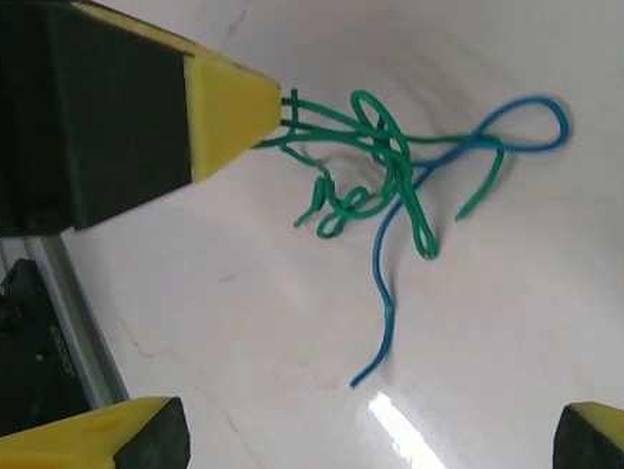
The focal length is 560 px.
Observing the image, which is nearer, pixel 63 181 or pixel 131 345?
pixel 63 181

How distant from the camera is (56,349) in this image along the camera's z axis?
0.375 meters

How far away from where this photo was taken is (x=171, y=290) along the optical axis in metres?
0.328

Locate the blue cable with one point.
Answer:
[388,298]

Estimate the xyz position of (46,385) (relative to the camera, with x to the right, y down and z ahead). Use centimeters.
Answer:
(-16.3, 9.3, 36.0)

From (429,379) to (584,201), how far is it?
8.8 cm

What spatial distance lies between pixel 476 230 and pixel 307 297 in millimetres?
88

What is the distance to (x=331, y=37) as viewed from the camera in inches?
11.52

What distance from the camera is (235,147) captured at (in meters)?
0.165

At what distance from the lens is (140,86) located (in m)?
0.147

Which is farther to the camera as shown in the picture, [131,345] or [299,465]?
[131,345]

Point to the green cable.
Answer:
[373, 147]

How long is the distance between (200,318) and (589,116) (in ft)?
0.702

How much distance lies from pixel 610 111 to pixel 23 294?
391 mm

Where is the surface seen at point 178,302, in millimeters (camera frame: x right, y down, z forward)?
(-74, 38, 320)

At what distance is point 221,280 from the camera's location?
0.303 m

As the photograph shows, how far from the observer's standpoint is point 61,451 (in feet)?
0.247

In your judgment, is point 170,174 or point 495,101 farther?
point 495,101

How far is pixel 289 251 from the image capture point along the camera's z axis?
0.276 metres
